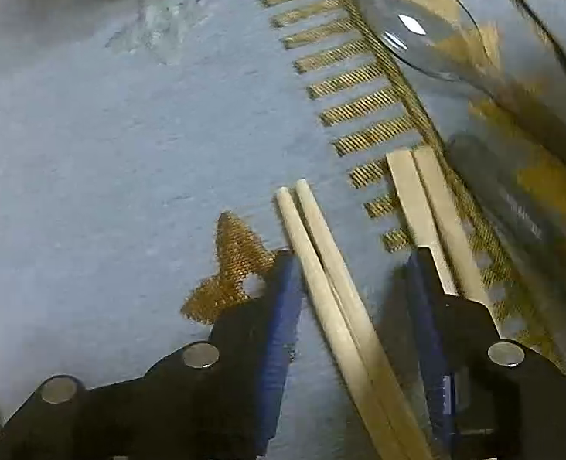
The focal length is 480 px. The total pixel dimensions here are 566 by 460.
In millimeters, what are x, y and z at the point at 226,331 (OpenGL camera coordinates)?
(-12, -21, -97)

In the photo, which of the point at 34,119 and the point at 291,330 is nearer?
the point at 291,330

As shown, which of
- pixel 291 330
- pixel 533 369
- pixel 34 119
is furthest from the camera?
pixel 34 119

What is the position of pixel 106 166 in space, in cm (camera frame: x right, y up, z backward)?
(-5.8, 1.9, -14.8)

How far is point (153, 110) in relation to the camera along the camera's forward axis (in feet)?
0.497

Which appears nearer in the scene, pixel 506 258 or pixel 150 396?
pixel 150 396

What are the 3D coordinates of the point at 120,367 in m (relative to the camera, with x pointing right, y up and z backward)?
(-0.049, -0.042, -0.131)

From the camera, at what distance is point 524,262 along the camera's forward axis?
0.406ft

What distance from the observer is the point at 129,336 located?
133 millimetres

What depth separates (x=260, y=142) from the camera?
0.143 metres

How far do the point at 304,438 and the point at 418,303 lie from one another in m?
0.050

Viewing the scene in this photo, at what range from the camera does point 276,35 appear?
153 millimetres

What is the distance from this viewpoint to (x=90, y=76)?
15.9 centimetres

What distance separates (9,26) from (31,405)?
17.2cm

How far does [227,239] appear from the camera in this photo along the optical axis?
13.7cm

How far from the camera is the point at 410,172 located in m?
0.133

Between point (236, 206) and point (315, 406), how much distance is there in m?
0.061

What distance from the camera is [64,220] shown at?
0.476ft

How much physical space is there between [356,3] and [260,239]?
8.9cm

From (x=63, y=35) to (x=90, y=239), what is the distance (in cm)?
8.7

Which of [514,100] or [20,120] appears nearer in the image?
[514,100]

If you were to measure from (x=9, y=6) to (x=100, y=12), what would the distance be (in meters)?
0.057

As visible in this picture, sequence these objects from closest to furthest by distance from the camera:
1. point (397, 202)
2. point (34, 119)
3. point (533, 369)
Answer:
point (533, 369), point (397, 202), point (34, 119)
